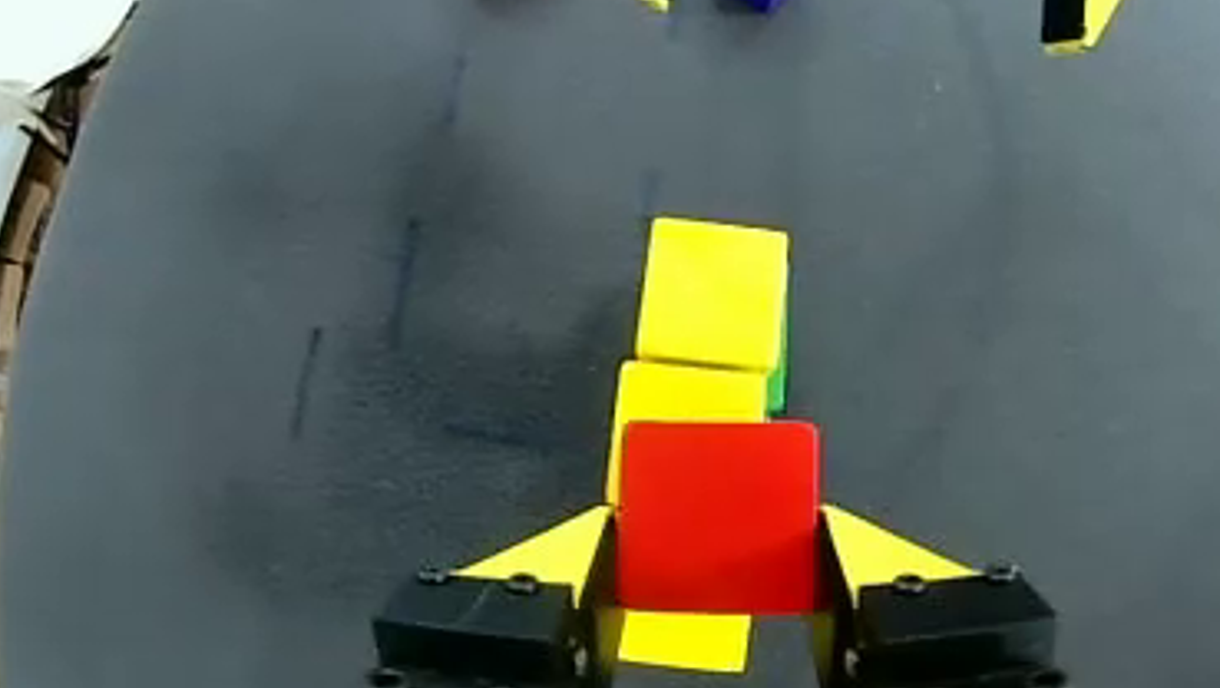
How wide is the yellow cube at (715, 279) where the fingers would close on it? (Unit: m) A rough figure will do. Answer: 0.03 m.
How far does the yellow cube at (715, 279) lie from the point of view of this shot? (Unit: m) A rough figure will do. Answer: 0.15 m.
